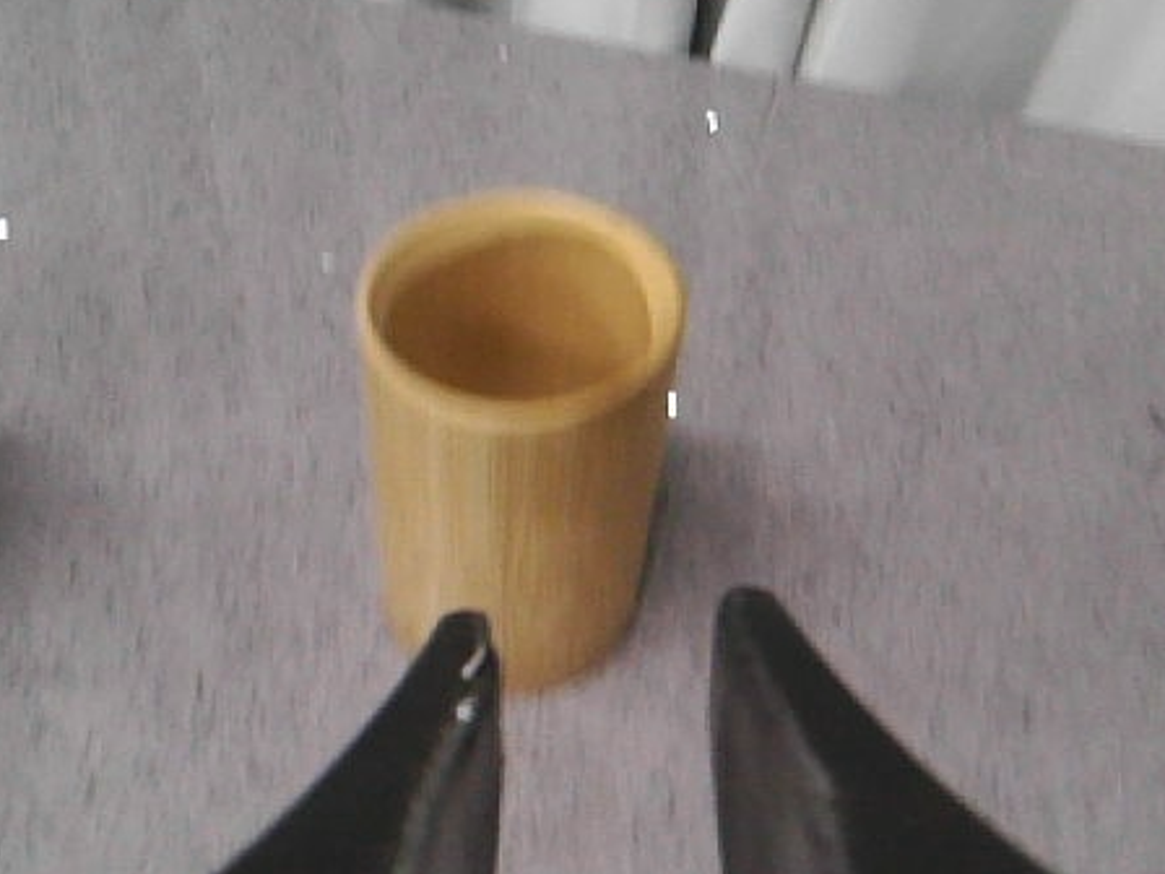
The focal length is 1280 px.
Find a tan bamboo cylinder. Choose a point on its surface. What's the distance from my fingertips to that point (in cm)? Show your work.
Where the fingertips would meet: pixel (630, 698), depth ≈ 11.7 cm
Tan bamboo cylinder: pixel (521, 313), depth ≈ 35.3 cm
Ahead = object depth - fingertip depth = 35.3 - 11.7 = 23.6 cm
Right of the fingertips ≈ -2.4 cm
Down from the fingertips ≈ -4.1 cm
Total distance = sqrt(ahead^2 + right^2 + down^2) = sqrt(23.6^2 + (-2.4)^2 + (-4.1)^2) = 24.1 cm
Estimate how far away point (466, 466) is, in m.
0.290
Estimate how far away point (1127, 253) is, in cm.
54.6
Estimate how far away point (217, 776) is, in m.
0.351
